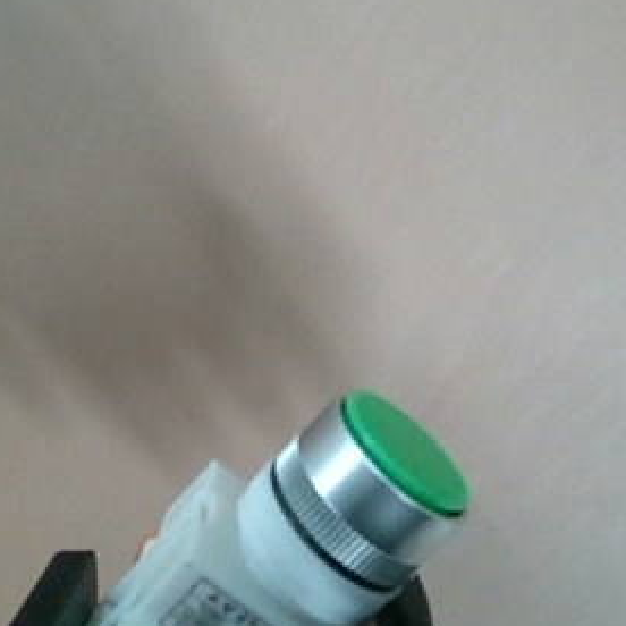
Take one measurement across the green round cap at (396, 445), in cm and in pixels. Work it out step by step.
True size ~ 2.3 cm
Edges: (347, 396), (463, 511)
Size in the image = sqrt((463 - 347)**2 + (511 - 396)**2) = 163 px
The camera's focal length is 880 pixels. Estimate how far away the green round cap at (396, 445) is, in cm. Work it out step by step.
Depth = focal length * true size / size in the image = 880 * 2.3 / 163 = 12.4 cm
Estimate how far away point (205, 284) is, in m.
0.206
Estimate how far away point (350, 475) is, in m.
0.122
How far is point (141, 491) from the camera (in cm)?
21.9
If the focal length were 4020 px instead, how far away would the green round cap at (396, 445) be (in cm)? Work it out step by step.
Depth = focal length * true size / size in the image = 4020 * 2.3 / 163 = 56.7 cm
